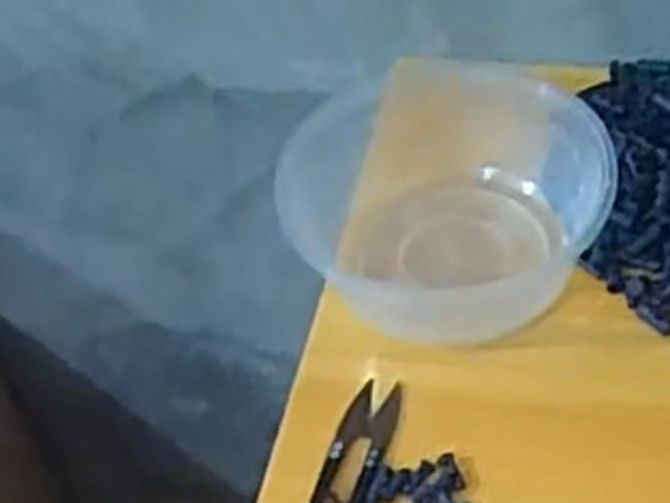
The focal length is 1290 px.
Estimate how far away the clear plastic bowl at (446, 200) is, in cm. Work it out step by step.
Endpoints: (275, 196), (616, 196)
Real span ≈ 15.5 cm
Span in pixels = 616 - 275 = 341 px
Distance from the camera = focal length · real span / span in pixels = 1290 · 15.5 / 341 = 58.6 cm
